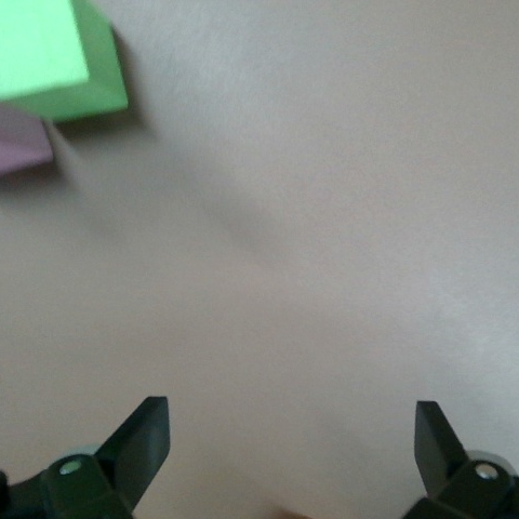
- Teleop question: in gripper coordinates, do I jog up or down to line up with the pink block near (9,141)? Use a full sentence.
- In the tool frame, the vertical direction toward the pink block near (9,141) is up.
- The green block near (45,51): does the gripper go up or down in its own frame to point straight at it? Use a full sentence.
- To aim directly at the green block near (45,51), the end effector must shift, in its own frame, up.
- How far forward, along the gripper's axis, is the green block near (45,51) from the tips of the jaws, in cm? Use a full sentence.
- The approach-axis offset between the TCP and the green block near (45,51) is 9.5 centimetres.
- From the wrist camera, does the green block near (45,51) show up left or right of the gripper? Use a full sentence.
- The side of the gripper that the green block near (45,51) is on is the left.
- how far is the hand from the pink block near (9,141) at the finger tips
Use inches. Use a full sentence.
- From the end effector fingertips to the pink block near (9,141) it is 10.1 inches.
